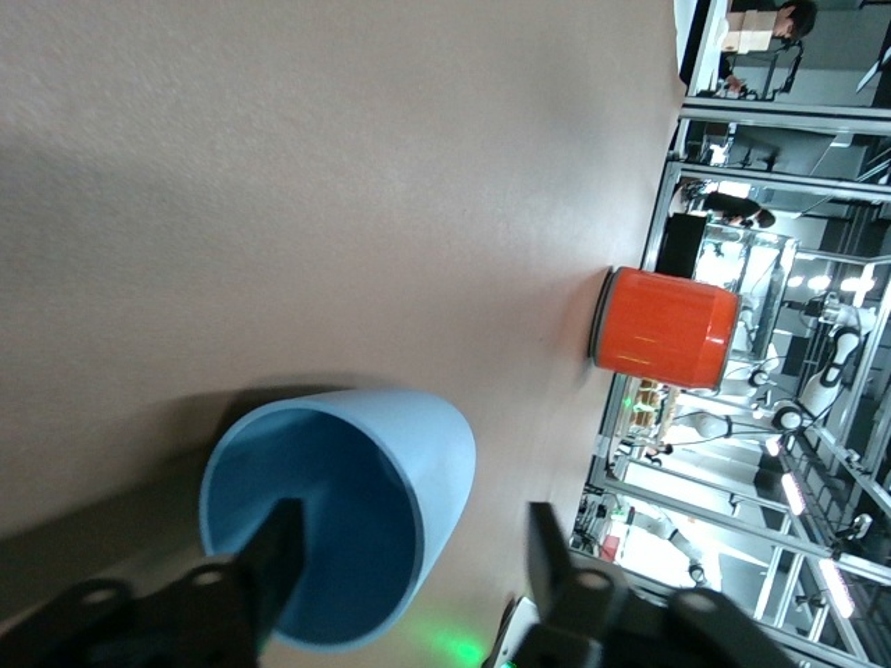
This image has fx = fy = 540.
### Fingertips: closer than 40mm to the cup at (404, 459)?
Yes.

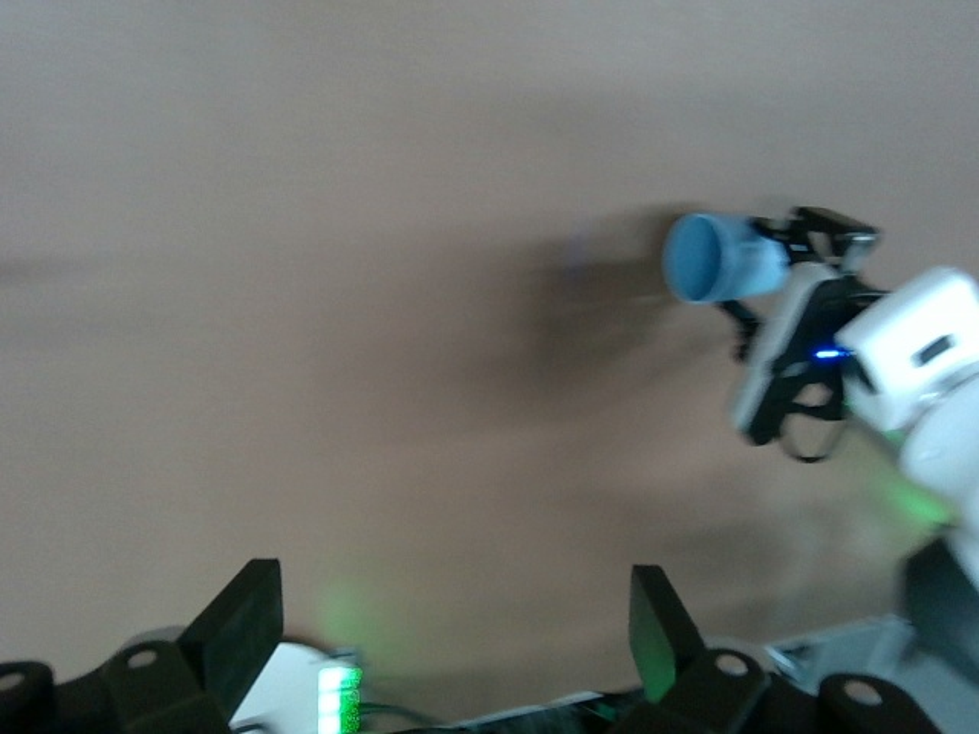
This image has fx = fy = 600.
### Fingertips: closer than 1000mm to the cup at (718, 257)?
Yes.

